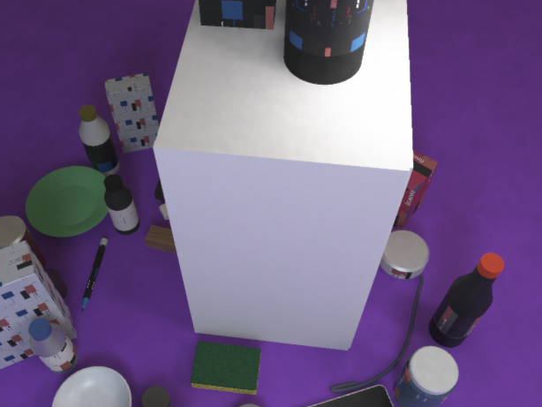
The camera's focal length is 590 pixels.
Seen from the camera, the surface at <234, 345> lies at a depth of 937mm.
The surface at <470, 82> appears at a camera distance of 1321mm.
The depth of the surface at <231, 305> is 871mm.
The distance from the camera to the surface at <289, 177> is 601mm.
The camera is separated from the bottle at <52, 346> by 857mm.
Of the surface at <289, 327> and the surface at <405, 142>, the more remote from the camera is the surface at <289, 327>.
Seen from the camera, the surface at <320, 98> lies at a depth of 626mm.
